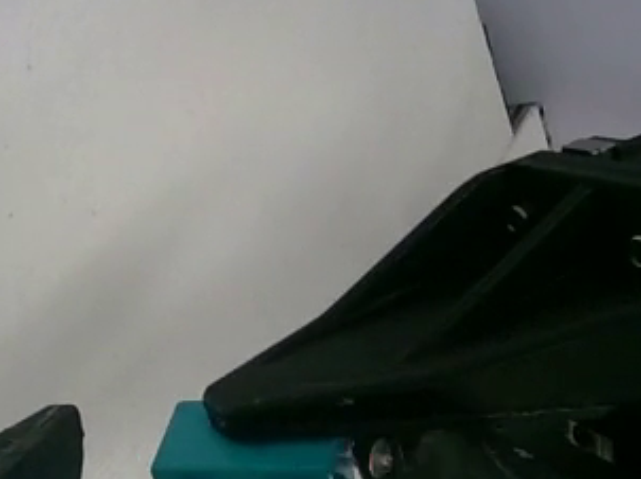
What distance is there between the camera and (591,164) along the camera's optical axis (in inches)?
6.42

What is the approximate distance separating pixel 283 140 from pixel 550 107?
363mm

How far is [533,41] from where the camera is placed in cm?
72.7

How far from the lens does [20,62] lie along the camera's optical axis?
1.134 feet

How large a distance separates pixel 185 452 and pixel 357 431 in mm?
29

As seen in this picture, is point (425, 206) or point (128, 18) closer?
point (128, 18)

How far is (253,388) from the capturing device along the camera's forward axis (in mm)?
141

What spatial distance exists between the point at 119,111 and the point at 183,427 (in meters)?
0.269

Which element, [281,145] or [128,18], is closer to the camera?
[128,18]

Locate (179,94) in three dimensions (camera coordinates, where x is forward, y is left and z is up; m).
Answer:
(0.418, 0.070, 0.071)

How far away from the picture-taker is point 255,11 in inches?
18.35

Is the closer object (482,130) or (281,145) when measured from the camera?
(281,145)

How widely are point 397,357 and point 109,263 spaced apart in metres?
0.265

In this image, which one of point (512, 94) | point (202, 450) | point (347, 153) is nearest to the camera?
point (202, 450)

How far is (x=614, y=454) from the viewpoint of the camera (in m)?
0.171

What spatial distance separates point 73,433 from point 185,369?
28.3 centimetres

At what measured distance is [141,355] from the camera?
1.299 ft

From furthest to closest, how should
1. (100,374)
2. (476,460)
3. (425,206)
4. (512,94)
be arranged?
1. (512,94)
2. (425,206)
3. (100,374)
4. (476,460)

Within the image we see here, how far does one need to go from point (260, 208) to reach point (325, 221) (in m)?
0.062

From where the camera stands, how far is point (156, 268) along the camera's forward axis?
0.405 meters

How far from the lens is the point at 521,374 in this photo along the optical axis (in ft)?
0.416

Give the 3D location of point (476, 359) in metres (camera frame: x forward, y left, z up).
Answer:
(0.130, -0.024, -0.019)

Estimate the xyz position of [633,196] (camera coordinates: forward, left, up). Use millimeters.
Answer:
(149, -55, 7)
